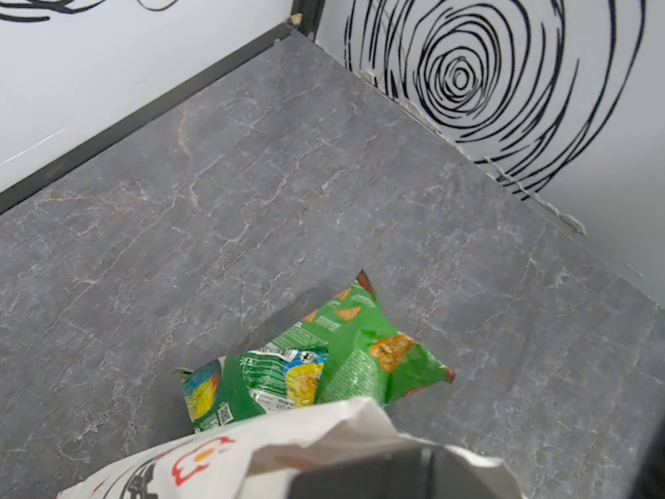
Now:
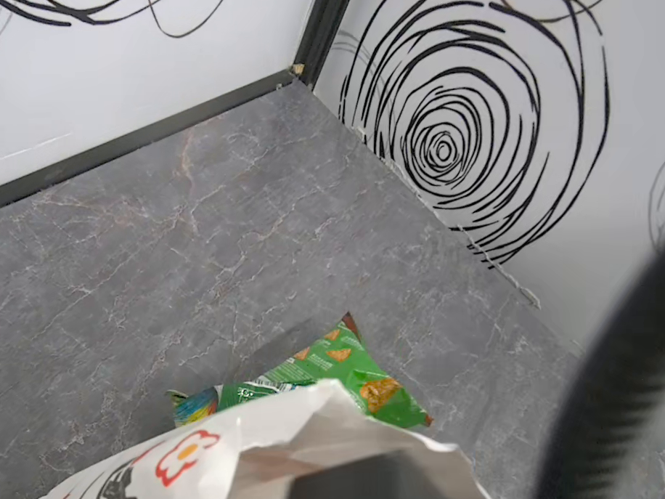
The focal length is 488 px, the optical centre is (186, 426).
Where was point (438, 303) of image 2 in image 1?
[462, 245]
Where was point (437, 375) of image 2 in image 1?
[465, 321]
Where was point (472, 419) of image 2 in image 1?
[508, 364]
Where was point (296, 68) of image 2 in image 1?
[294, 19]
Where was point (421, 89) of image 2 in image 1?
[429, 15]
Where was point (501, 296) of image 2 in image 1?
[535, 227]
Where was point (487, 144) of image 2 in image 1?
[508, 63]
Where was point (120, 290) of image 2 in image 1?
[124, 277]
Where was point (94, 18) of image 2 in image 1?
[71, 7]
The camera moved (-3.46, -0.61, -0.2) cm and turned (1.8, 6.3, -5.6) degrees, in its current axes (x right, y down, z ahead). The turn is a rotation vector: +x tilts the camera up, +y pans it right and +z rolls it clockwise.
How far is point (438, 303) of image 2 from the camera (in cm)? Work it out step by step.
In image 1: (462, 245)
Lens distortion: small, but non-square pixels can throw off triangulation
Estimated depth ≈ 52.6 cm
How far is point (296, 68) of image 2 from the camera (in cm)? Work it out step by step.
In image 1: (294, 19)
Lens distortion: small, but non-square pixels can throw off triangulation
Estimated depth ≈ 65.3 cm
